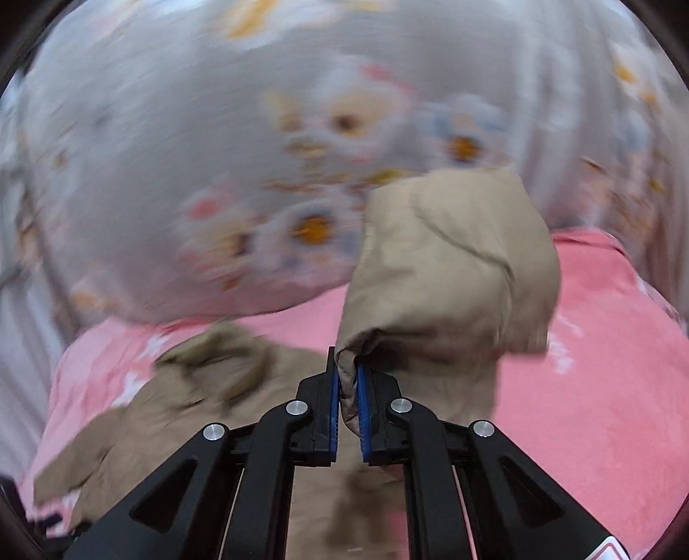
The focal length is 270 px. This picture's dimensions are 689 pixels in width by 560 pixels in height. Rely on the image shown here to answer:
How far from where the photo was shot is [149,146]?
303 millimetres

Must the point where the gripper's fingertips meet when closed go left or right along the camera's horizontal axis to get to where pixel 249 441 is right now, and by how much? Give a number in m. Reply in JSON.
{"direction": "left", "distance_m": 0.027}

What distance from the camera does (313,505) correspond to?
192 mm

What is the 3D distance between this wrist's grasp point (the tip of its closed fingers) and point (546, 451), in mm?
259

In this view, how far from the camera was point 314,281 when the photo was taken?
538 millimetres

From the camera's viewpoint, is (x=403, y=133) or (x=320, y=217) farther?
(x=320, y=217)

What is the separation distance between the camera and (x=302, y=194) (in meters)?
0.413

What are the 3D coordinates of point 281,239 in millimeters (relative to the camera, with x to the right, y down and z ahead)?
(-113, -88, 454)

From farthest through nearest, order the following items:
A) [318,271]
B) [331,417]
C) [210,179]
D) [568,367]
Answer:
1. [318,271]
2. [210,179]
3. [568,367]
4. [331,417]

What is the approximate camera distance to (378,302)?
0.302 ft

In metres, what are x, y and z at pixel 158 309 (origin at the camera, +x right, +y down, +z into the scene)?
(-0.479, 0.049, 0.562)

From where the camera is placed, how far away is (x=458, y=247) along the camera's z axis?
0.313ft

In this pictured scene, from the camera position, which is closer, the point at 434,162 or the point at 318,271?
the point at 434,162

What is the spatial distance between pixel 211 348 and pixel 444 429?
1.332 ft

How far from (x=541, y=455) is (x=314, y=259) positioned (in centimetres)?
47.6

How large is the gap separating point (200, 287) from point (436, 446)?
55.5cm

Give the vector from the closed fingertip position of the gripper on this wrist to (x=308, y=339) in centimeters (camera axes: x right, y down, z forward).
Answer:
(-6.4, 4.7, 31.1)

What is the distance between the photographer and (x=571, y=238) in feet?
1.296

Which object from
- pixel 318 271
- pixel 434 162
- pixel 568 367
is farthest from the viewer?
pixel 318 271

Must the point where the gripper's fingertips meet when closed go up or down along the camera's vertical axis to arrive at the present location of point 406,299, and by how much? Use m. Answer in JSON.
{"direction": "up", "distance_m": 0.033}

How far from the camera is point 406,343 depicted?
0.307 feet

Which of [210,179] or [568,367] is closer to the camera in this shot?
[568,367]

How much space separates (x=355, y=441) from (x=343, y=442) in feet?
0.044

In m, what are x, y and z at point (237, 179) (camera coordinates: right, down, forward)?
(-0.170, -0.172, 0.371)

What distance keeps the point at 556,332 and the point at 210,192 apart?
0.588m

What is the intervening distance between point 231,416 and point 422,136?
516 mm

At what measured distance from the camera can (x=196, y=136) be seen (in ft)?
1.030
